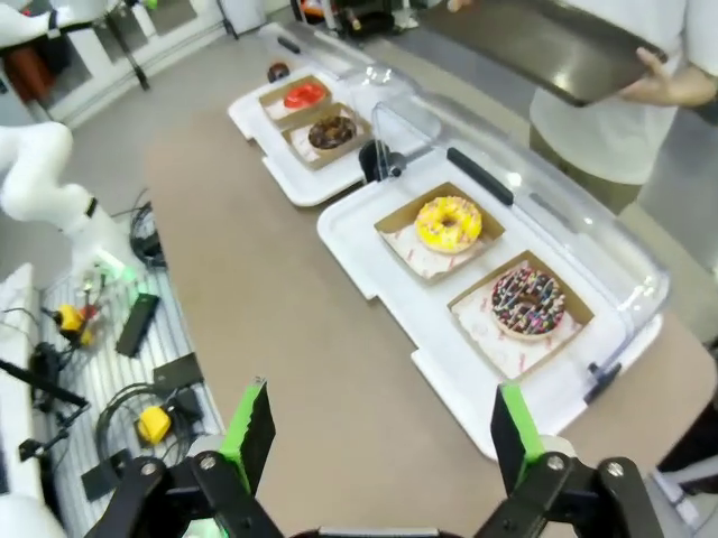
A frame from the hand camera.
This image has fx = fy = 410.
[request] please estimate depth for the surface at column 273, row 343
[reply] Approximately 555 mm.
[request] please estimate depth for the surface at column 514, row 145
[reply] Approximately 408 mm.
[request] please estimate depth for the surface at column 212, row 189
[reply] Approximately 763 mm.
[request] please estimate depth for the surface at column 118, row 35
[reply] Approximately 2933 mm.
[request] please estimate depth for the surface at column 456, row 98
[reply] Approximately 2154 mm.
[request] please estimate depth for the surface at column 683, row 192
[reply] Approximately 1546 mm.
